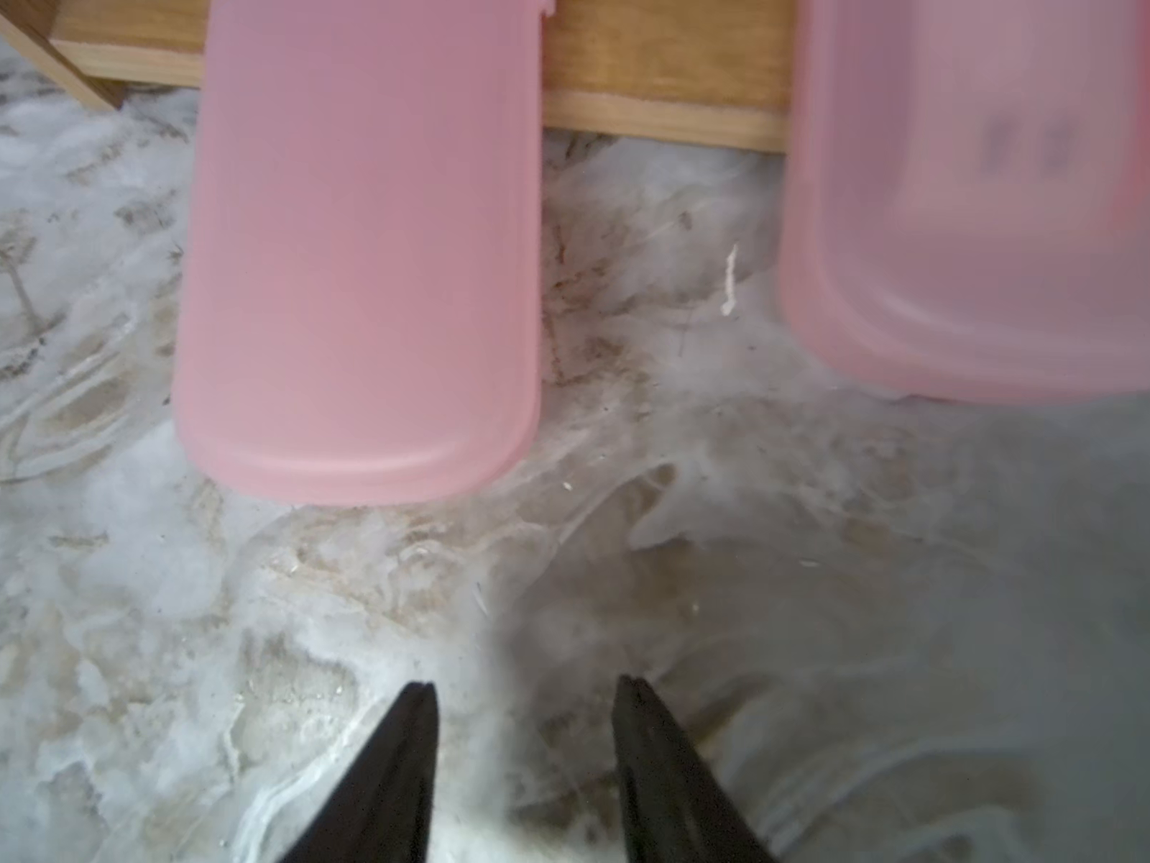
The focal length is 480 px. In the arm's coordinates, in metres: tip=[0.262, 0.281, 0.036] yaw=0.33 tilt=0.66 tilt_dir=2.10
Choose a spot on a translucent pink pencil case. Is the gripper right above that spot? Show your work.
Translucent pink pencil case: pixel (359, 352)
Spot straight below the gripper: (545, 672)
Error right in the picture ~ -0.030 m
Error up in the picture ~ 0.062 m
Picture right, in the arm's axes = (cos(yaw), sin(yaw)) = (cos(0.33), sin(0.33)) = (0.946, 0.324)
Picture up, in the arm's axes = (-sin(yaw), cos(yaw)) = (-0.324, 0.946)
Move = error right * picture right + error up * picture up = -0.030 * (0.946, 0.324) + 0.062 * (-0.324, 0.946) = (-0.048, 0.049) m
Goal = tip + move = (0.262, 0.281) + (-0.048, 0.049) = (0.214, 0.330) m
Distance to move = sqrt((-0.048)**2 + 0.049**2) = 0.069 m
Lined up (within 0.02 m)? 0.069 >= 0.02, so no
